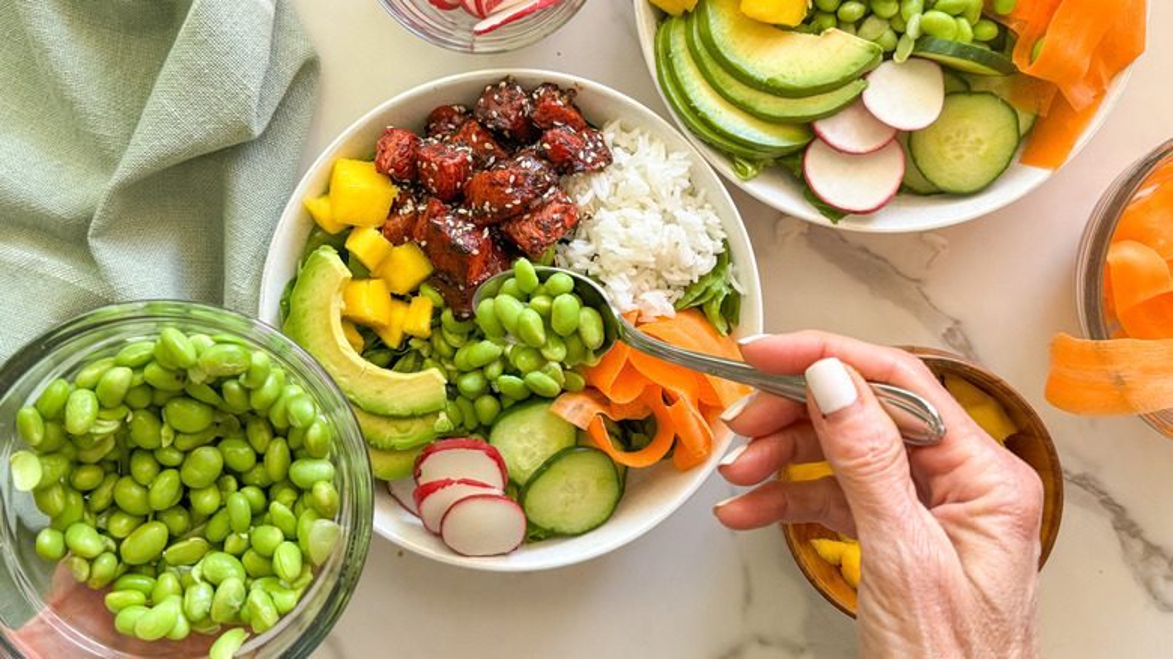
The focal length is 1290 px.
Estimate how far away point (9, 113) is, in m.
0.54
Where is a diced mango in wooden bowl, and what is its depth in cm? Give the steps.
Pixel: (993, 417)
Endpoints: (800, 567), (1032, 408)
Size in pixels = √((1032 - 800)² + (567 - 408)²) = 281 px
Physical size ≈ 11.9 cm
Distance from the camera = focal length · physical size / size in pixels = 1290 · 11.9 / 281 = 54.6 cm
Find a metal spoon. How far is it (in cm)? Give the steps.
Pixel: (734, 370)
Endpoints: (486, 280), (942, 429)
Size in pixels = √((942 - 486)² + (429 - 280)²) = 480 px
Physical size ≈ 17.3 cm
Distance from the camera = focal length · physical size / size in pixels = 1290 · 17.3 / 480 = 46.5 cm
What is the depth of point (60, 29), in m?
0.53
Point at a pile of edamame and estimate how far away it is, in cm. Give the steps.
Pixel: (182, 485)
Endpoints: (44, 388), (312, 578)
Size in pixels = √((312 - 44)² + (578 - 388)²) = 329 px
Physical size ≈ 11.5 cm
Distance from the camera = focal length · physical size / size in pixels = 1290 · 11.5 / 329 = 45.1 cm
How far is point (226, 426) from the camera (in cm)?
47.0
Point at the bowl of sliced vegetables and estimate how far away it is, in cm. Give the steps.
Pixel: (527, 337)
Endpoints: (436, 85), (599, 554)
Size in pixels = √((599 - 436)² + (554 - 85)²) = 497 px
Physical size ≈ 20.3 cm
Distance from the camera = focal length · physical size / size in pixels = 1290 · 20.3 / 497 = 52.7 cm
